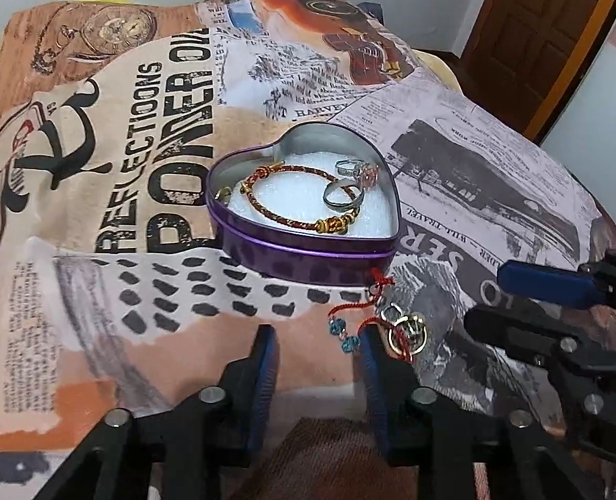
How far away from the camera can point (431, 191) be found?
20.4 cm

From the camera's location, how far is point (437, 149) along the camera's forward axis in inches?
9.21

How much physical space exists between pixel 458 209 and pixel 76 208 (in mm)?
233

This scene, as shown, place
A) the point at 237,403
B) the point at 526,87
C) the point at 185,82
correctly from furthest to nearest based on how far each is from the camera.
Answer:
the point at 526,87, the point at 185,82, the point at 237,403

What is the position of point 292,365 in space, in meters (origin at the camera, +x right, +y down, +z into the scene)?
(-0.006, 0.046, 0.124)

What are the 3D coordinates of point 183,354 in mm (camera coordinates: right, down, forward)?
(-47, 39, 110)

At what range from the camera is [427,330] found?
14.6 centimetres

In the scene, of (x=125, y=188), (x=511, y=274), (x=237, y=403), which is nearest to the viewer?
(x=237, y=403)

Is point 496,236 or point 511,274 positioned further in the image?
point 496,236

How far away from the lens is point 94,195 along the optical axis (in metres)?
0.158

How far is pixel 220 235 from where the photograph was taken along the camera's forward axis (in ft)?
0.519

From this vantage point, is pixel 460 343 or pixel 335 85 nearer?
pixel 460 343

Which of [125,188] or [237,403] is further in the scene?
[125,188]

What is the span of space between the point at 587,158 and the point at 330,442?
1.243 metres

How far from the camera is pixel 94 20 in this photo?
12.86 inches

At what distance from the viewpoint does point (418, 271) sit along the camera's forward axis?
0.542 ft

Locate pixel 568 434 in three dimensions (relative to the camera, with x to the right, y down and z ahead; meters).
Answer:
(0.078, 0.056, 0.061)

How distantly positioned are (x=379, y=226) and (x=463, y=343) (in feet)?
0.238

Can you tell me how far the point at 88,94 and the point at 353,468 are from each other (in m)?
0.301

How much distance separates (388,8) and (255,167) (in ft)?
5.794

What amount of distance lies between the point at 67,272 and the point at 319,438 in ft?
0.402

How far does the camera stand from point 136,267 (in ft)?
0.441

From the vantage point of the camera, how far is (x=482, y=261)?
6.66 inches
